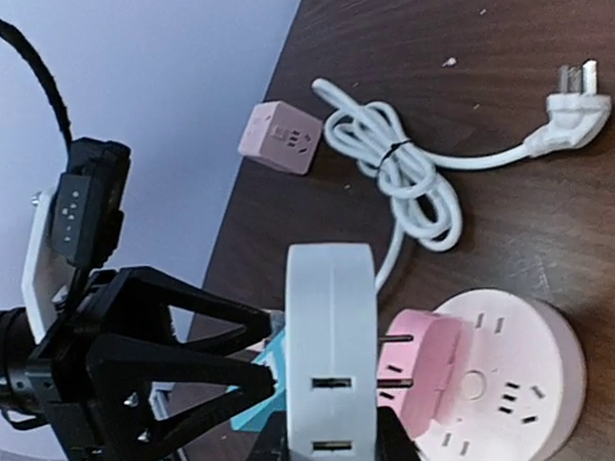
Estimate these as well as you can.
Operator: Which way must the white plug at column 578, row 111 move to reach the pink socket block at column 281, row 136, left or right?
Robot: Left.
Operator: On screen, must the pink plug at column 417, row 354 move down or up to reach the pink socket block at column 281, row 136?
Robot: Up.
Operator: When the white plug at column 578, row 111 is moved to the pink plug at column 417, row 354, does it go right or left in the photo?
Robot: Left.
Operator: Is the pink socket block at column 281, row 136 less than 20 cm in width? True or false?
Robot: True.
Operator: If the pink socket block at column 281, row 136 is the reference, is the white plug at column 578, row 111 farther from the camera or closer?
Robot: Closer.
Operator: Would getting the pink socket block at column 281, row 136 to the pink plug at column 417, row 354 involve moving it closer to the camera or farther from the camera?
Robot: Closer.
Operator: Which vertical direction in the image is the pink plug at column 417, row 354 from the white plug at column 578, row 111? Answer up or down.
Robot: Down.
